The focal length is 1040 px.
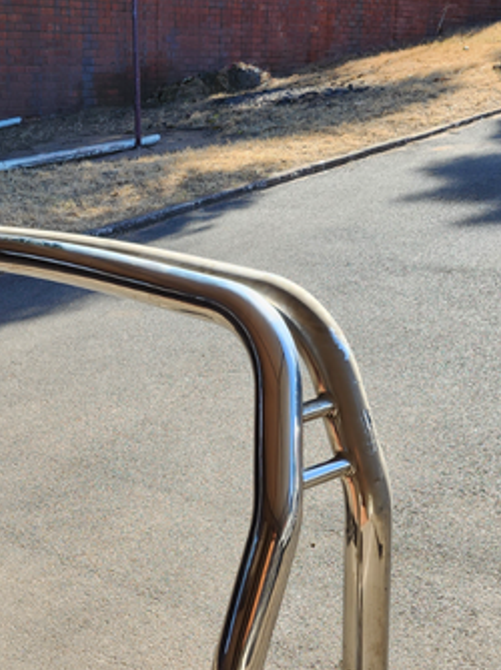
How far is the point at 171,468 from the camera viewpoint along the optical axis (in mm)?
3497

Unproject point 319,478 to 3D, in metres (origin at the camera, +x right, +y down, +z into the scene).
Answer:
(0.11, 0.22, 1.63)

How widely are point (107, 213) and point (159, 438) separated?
367cm

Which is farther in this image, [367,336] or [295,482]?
[367,336]

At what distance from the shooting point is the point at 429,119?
411 inches

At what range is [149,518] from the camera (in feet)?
10.3

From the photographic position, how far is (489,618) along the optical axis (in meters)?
2.61

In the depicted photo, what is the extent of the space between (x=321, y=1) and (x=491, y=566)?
48.6 feet

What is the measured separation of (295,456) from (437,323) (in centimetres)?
336

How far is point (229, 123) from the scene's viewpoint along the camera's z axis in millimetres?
11331

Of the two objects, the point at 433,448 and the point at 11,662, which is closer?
the point at 11,662

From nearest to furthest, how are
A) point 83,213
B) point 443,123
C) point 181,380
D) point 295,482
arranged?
point 295,482, point 181,380, point 83,213, point 443,123

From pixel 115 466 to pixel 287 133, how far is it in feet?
23.7

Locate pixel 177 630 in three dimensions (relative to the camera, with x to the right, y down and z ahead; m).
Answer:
(-0.18, 0.74, 2.55)

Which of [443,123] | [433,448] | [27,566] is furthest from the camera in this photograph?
[443,123]

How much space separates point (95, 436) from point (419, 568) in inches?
55.3

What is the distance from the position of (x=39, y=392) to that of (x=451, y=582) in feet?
6.68

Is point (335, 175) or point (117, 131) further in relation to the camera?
point (117, 131)

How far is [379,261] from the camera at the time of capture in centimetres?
587

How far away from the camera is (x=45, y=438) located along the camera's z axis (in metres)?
3.76

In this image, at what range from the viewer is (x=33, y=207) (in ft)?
24.0

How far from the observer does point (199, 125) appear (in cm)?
1139

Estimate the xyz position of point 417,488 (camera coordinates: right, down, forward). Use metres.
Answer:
(0.52, 0.48, 3.30)
